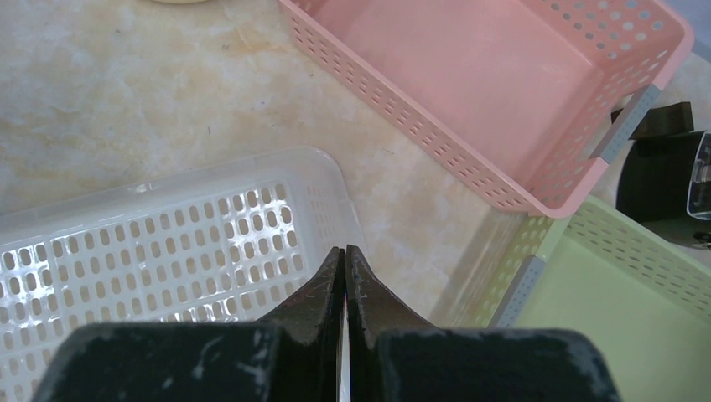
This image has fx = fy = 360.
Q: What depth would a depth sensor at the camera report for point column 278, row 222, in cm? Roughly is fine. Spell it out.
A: Thirty-four centimetres.
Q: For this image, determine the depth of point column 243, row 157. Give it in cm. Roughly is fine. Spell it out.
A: Thirty-four centimetres.
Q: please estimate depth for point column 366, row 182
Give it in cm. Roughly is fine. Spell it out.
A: Thirty-five centimetres.
